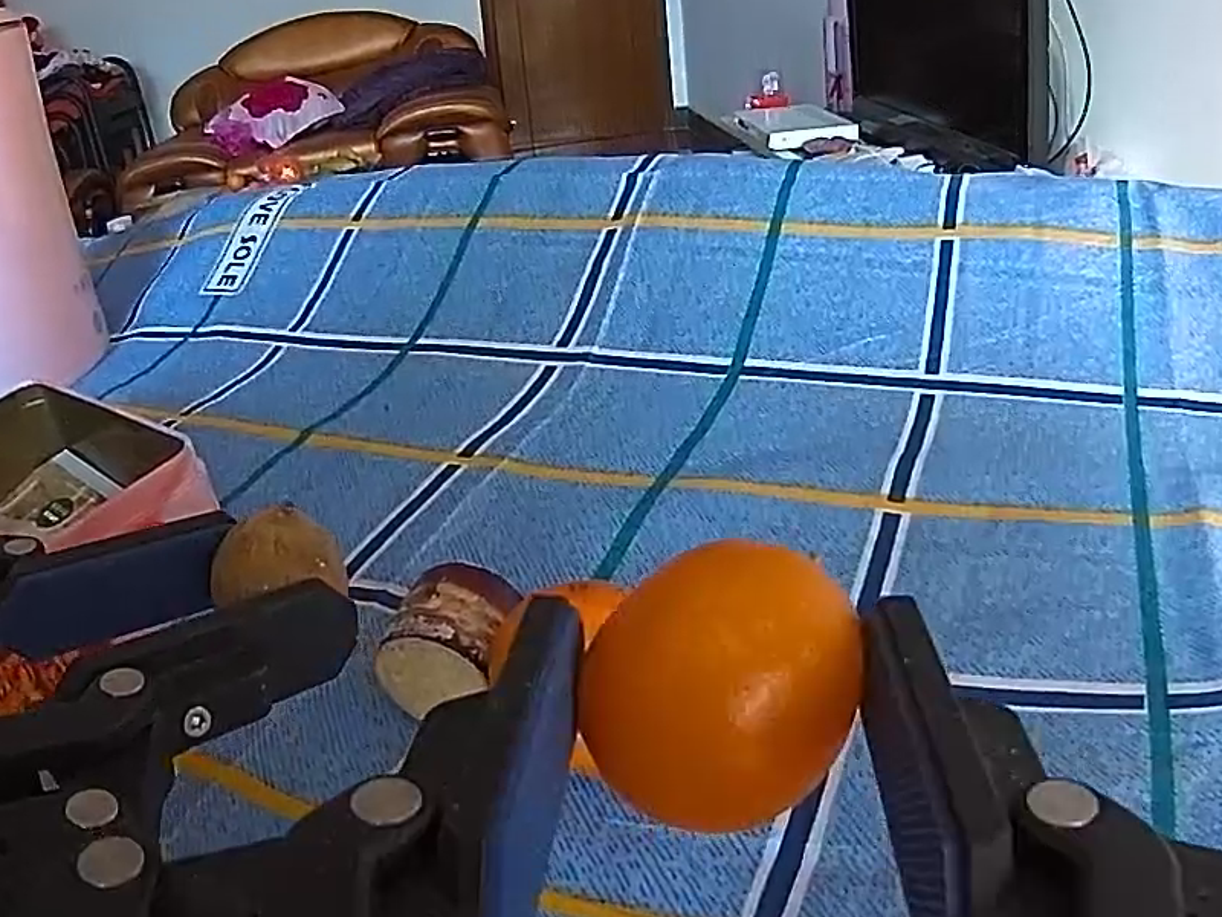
the orange seen at [723, 682] span across: 37 mm.
the orange seen at [723, 682] depth from viewpoint: 105 mm.
